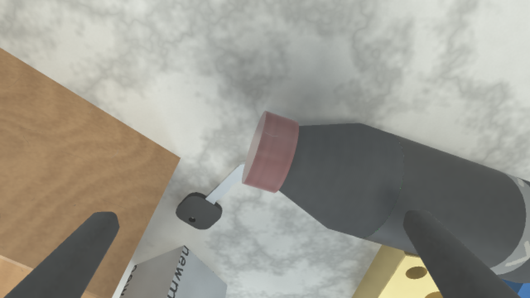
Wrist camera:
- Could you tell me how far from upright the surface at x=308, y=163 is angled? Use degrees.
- 51 deg
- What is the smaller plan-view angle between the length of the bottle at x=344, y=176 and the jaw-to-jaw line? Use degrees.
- 19 deg
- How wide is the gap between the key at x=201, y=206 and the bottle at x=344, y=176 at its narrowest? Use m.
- 0.014 meters
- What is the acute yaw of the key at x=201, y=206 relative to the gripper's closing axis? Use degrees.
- 50 deg
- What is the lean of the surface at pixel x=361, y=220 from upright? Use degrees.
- 85 deg
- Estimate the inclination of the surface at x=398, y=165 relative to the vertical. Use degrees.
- 33 deg
